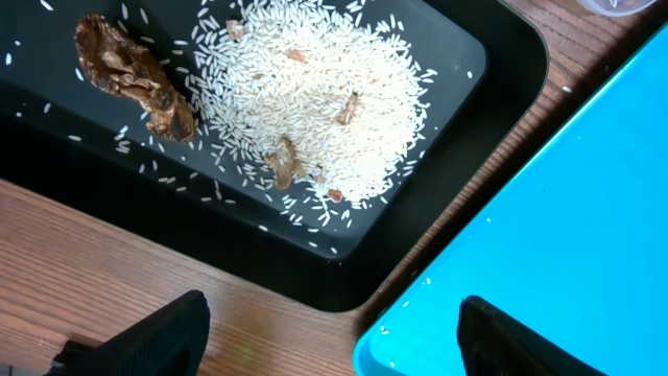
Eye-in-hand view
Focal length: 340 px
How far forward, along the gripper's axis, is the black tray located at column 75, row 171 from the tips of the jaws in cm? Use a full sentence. Along the gripper's pointing direction, the black tray lies ahead of the fingertips by 10.5 cm.
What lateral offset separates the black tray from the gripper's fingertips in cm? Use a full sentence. Laterally, the black tray lies away from the gripper tips by 14.7 cm to the left.
